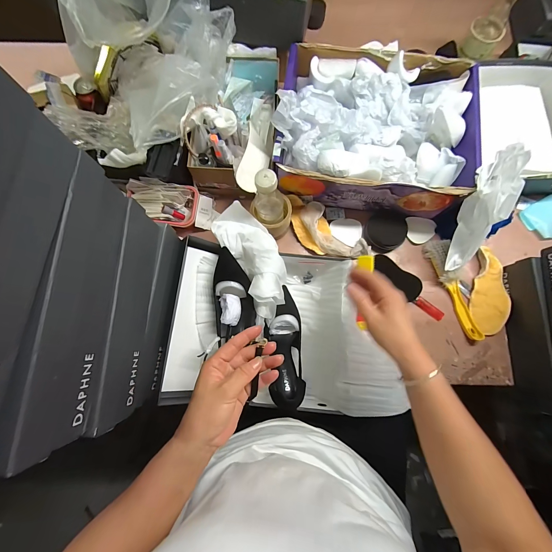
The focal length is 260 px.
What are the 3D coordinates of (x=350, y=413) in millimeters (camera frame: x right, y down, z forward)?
(133, 245, 472)

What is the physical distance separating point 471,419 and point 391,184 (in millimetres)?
403

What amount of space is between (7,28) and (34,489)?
2.217 metres

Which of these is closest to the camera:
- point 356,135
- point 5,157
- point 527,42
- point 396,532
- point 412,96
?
point 5,157

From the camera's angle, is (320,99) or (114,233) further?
(320,99)

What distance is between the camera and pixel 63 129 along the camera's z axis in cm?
51.6

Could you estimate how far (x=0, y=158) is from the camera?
19.6 cm

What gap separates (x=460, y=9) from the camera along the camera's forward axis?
2.149 feet

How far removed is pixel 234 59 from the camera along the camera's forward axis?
623mm

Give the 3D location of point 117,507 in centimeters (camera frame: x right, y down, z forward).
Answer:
(-16.2, 23.7, 27.0)

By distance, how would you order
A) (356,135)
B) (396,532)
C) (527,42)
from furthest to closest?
1. (527,42)
2. (356,135)
3. (396,532)

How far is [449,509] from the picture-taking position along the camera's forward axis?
29.8 cm

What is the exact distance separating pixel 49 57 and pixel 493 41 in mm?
1255

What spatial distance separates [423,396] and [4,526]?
1.738 m

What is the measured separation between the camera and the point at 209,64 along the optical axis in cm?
56.4

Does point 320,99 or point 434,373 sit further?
point 320,99

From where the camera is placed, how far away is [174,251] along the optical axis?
491 millimetres

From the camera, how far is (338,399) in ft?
1.584

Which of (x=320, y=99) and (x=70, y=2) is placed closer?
(x=70, y=2)

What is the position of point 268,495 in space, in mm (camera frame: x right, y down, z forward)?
(-8, 223, 269)

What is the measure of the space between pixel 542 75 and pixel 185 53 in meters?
0.839

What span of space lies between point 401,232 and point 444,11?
1.940 feet

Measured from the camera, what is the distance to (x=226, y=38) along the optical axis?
0.530 meters
